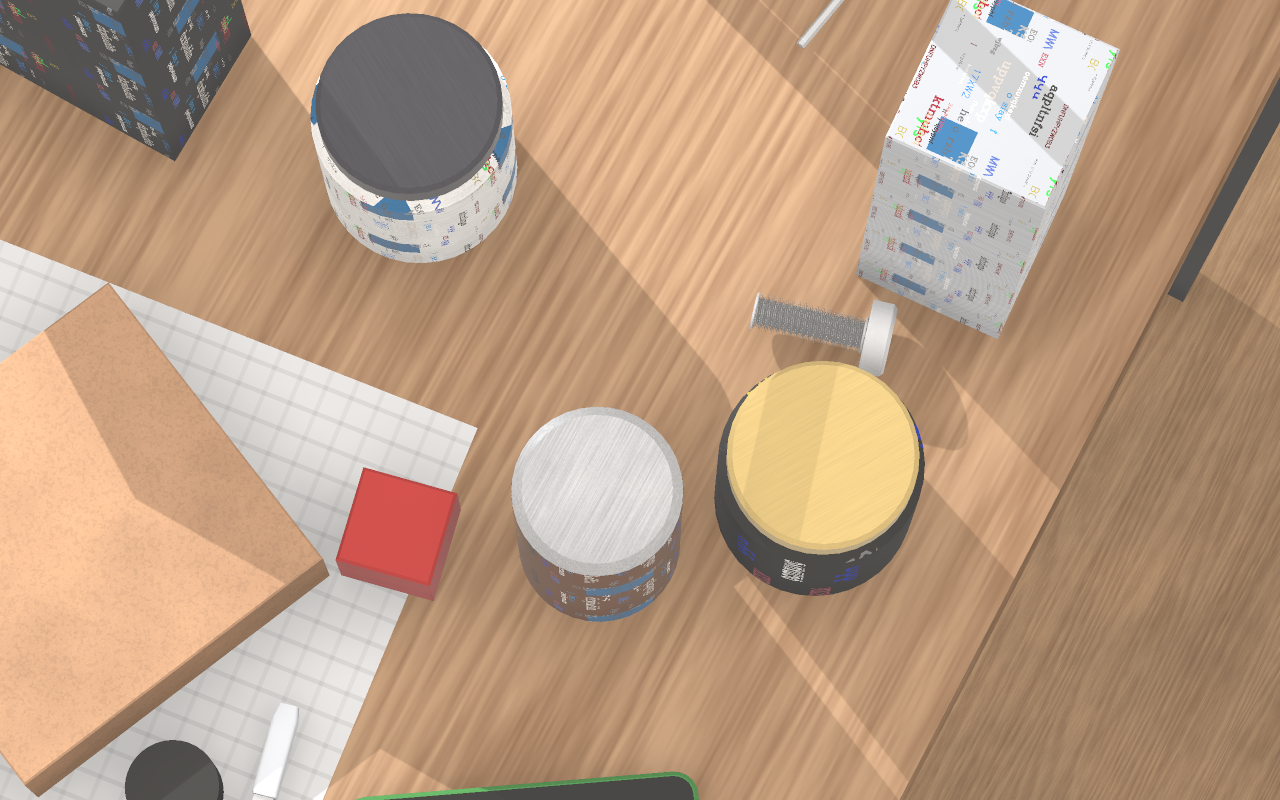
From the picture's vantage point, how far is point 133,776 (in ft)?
5.87

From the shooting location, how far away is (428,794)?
5.909 ft

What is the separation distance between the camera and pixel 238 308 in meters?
1.85

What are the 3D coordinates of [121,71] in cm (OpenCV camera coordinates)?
(-20.3, -12.8, 174.7)

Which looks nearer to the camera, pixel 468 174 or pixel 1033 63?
pixel 1033 63

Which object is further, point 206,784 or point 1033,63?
point 206,784

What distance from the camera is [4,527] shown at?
178.6 cm

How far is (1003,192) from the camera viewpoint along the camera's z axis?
163.6 cm

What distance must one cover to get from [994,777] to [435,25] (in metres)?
0.82

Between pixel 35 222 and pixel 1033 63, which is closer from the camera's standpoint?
pixel 1033 63

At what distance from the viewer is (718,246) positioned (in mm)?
1855

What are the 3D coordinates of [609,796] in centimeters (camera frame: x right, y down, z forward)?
(-1.2, 16.0, 180.1)

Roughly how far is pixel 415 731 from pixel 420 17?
290 millimetres

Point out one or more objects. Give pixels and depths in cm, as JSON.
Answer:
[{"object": "jar", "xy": [415, 138], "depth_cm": 175.0}, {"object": "block", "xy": [398, 534], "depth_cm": 179.0}]

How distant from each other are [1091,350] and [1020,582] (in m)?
0.63

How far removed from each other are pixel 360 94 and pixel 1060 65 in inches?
11.28

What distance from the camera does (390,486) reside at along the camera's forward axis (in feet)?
5.89

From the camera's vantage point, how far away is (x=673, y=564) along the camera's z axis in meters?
1.80
